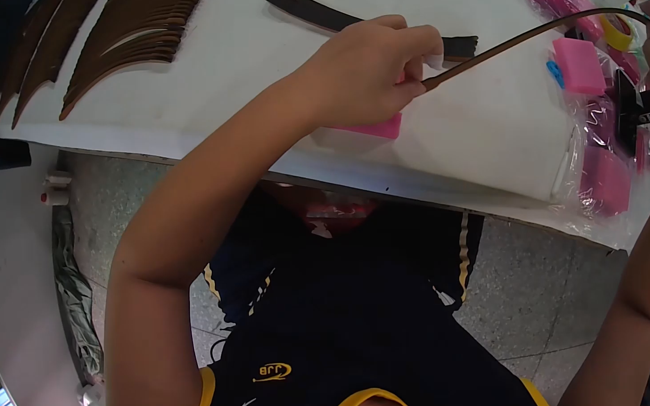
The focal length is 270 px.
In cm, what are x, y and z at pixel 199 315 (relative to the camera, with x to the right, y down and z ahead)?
(-57.5, 49.5, 105.5)

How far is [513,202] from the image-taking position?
343mm

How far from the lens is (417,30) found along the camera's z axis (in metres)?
0.176

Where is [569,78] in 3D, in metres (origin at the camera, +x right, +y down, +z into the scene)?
(0.397, -0.214, 0.279)

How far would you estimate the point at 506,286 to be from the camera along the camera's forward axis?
99.7 centimetres

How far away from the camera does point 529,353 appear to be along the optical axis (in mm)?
974

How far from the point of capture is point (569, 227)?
1.045ft

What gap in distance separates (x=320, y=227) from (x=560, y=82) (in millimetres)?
566

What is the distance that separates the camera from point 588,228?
291 mm

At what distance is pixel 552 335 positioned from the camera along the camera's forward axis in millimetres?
961

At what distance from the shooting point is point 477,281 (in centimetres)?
101.1

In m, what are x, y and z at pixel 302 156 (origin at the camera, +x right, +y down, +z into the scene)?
(-0.029, -0.060, 0.350)

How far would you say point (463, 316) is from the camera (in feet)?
3.291
